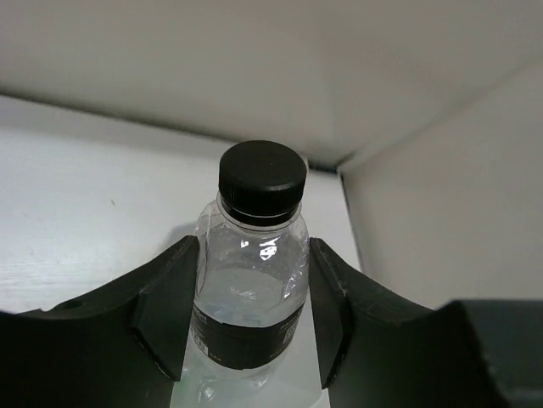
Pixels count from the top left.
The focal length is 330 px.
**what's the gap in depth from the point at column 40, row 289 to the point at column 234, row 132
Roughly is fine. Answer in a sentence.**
I'd say 28 cm.

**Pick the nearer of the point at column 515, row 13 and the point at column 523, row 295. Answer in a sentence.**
The point at column 515, row 13 is nearer the lens.

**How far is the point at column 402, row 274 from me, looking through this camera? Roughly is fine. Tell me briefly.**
About 81 cm.

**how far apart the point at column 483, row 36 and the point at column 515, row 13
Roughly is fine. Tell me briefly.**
5 cm or so.

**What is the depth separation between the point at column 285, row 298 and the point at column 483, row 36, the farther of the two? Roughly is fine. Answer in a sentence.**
Depth difference is 41 cm.

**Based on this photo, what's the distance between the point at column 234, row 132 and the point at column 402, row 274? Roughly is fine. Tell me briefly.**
53 cm or so.

